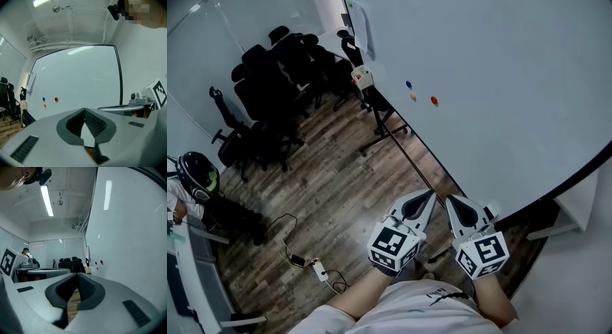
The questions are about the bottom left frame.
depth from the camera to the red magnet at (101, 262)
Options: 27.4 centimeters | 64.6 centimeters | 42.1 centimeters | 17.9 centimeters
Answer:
42.1 centimeters
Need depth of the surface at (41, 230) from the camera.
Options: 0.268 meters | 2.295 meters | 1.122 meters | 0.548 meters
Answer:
2.295 meters
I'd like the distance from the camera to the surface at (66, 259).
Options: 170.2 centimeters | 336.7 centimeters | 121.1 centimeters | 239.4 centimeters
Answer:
239.4 centimeters
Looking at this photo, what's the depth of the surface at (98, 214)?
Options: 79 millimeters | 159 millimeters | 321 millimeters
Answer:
321 millimeters
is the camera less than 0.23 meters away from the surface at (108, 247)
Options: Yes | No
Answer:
No
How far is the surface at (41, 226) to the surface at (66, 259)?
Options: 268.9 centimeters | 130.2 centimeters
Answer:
268.9 centimeters
